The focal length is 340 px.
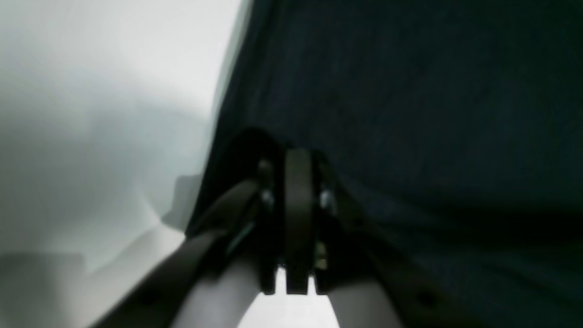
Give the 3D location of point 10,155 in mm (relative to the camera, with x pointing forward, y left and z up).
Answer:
(145, 122, 4)

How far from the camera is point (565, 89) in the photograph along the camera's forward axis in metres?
0.204

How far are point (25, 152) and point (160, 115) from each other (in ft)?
0.194

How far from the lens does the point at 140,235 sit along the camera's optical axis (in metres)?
0.151

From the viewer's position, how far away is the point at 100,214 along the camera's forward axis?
14.9 cm

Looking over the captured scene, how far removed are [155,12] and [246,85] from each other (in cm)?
5.4

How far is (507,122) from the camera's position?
0.650ft

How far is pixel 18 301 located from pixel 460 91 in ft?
0.796

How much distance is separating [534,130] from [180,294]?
0.220 metres

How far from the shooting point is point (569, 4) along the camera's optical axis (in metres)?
0.211

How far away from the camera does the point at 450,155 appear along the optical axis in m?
0.192

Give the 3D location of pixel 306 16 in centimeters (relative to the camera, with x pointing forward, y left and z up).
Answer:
(18.1, -0.8, 7.8)

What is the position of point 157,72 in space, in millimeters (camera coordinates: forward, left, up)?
(159, 63, 43)

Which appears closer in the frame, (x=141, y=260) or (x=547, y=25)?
(x=141, y=260)

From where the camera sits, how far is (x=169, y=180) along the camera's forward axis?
0.156 meters

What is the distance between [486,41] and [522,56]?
25mm

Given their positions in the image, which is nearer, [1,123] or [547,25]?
[1,123]

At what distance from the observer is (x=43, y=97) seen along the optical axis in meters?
0.149

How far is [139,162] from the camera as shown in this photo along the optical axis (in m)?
0.155

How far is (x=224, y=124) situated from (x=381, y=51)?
3.78 inches
